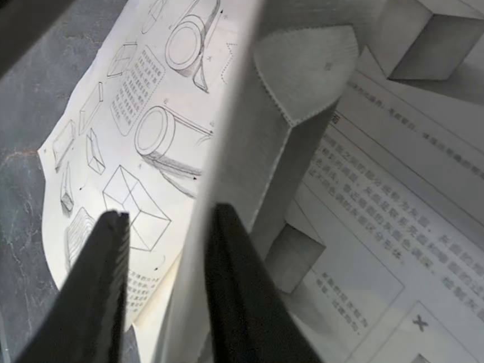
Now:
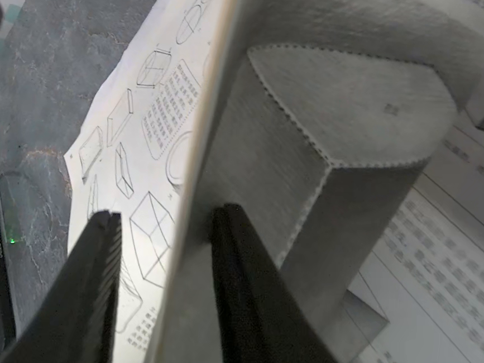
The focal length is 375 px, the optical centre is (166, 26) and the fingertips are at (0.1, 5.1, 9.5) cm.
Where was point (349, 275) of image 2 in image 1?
[285, 205]
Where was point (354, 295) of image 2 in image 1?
[296, 229]
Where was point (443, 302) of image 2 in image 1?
[365, 222]
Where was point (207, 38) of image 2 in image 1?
[168, 24]
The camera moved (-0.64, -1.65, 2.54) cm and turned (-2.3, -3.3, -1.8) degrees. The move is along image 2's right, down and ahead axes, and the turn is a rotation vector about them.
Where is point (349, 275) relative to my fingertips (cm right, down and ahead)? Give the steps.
In image 1: (285, 205)
Lens distortion: small
Corrected for the turn = (285, 205) rotated by (2.3, 3.3, 1.8) degrees = (301, 194)
Parallax in y = 194 - 275 = -81 px
Pixels from centre = 194 - 26 = 168 px
Depth = (focal length * move down - pixels from centre * move ahead) / parallax = (375 * (-1.65) - 168 * 2.54) / (-81) = (-618.75 - 426.72) / (-81) = -1045.47 / (-81) = 12.9 cm
Right of the camera ~ 6.4 cm
Down from the camera ~ 8.0 cm
Offset = (right, down, depth) - fingertips = (6.4, 8.0, 12.9) - (0.1, 5.1, 9.5) = (6.3, 2.9, 3.4) cm
Would the fingertips close on that exact spot? no
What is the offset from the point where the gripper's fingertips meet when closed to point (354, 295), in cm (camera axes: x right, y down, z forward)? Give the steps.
In image 1: (296, 229)
Lens distortion: small
Corrected for the turn = (296, 229) rotated by (2.3, 3.3, 1.8) degrees = (311, 218)
Parallax in y = 218 - 295 = -77 px
Pixels from centre = 218 - 26 = 192 px
Depth = (focal length * move down - pixels from centre * move ahead) / parallax = (375 * (-1.65) - 192 * 2.54) / (-77) = (-618.75 - 487.68) / (-77) = -1106.43 / (-77) = 14.4 cm
Right of the camera ~ 7.2 cm
Down from the camera ~ 9.7 cm
Offset = (right, down, depth) - fingertips = (7.2, 9.7, 14.4) - (0.1, 5.1, 9.5) = (7.1, 4.6, 4.9) cm
Would the fingertips close on that exact spot? no
